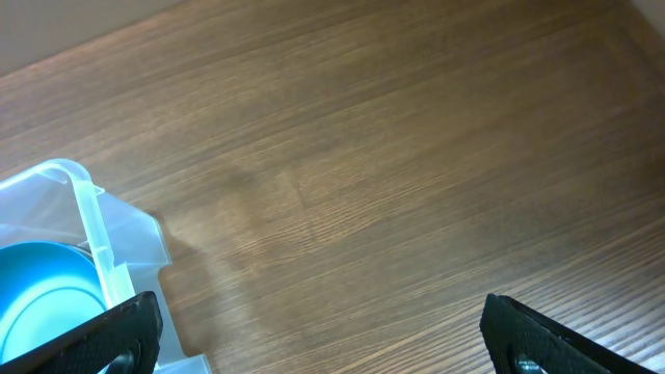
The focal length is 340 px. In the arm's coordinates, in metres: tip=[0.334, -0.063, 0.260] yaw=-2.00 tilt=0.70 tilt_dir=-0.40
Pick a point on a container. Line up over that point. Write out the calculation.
Container: at (58, 209)
Spot straight below the gripper: (336, 288)
Offset right in the picture ≈ -0.260 m
Offset up in the picture ≈ 0.068 m
Picture right, in the arm's axes = (cos(yaw), sin(yaw)) = (cos(-2.00), sin(-2.00)) = (-0.416, -0.909)
Picture up, in the arm's axes = (-sin(yaw), cos(yaw)) = (0.909, -0.416)
Move = offset right * picture right + offset up * picture up = -0.260 * (-0.416, -0.909) + 0.068 * (0.909, -0.416) = (0.170, 0.208) m
Goal = tip + move = (0.334, -0.063) + (0.170, 0.208) = (0.504, 0.145) m
Distance to move = sqrt(0.170^2 + 0.208^2) = 0.269 m
Already lined up (within 0.02 m)? 0.269 >= 0.02, so no
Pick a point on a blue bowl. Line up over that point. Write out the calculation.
Blue bowl: at (52, 295)
Spot straight below the gripper: (336, 288)
Offset right in the picture ≈ -0.307 m
Offset up in the picture ≈ -0.013 m
Picture right, in the arm's axes = (cos(yaw), sin(yaw)) = (cos(-2.00), sin(-2.00)) = (-0.416, -0.909)
Picture up, in the arm's axes = (-sin(yaw), cos(yaw)) = (0.909, -0.416)
Move = offset right * picture right + offset up * picture up = -0.307 * (-0.416, -0.909) + (-0.013) * (0.909, -0.416) = (0.116, 0.284) m
Goal = tip + move = (0.334, -0.063) + (0.116, 0.284) = (0.450, 0.221) m
Distance to move = sqrt(0.116^2 + 0.284^2) = 0.307 m
Already lined up (within 0.02 m)? 0.307 >= 0.02, so no
